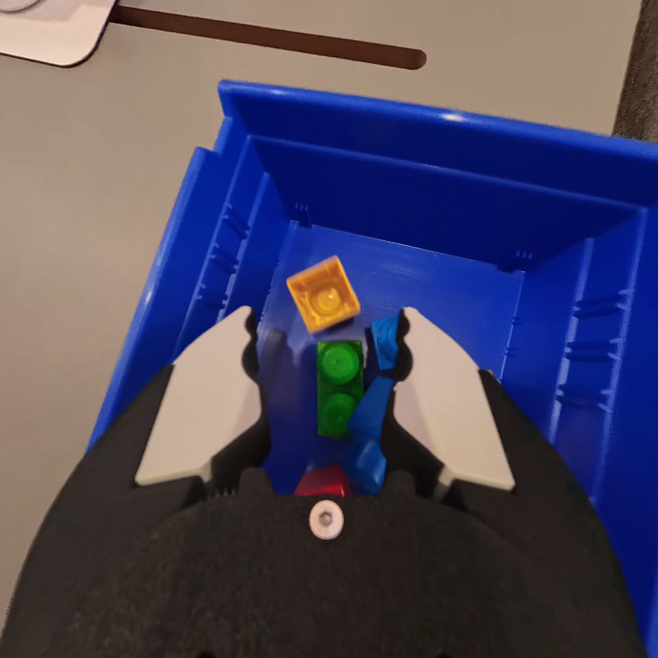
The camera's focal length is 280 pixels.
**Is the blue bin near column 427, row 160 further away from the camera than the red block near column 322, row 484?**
no

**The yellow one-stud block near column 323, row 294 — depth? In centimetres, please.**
About 15.6 cm.

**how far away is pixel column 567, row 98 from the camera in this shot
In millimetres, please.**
Pixel column 567, row 98 sits about 218 mm away.

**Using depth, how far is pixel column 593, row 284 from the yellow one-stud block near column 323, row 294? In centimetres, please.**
14.2 cm

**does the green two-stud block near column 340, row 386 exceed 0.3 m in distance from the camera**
no

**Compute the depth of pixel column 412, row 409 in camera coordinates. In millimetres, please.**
That's 75 mm.

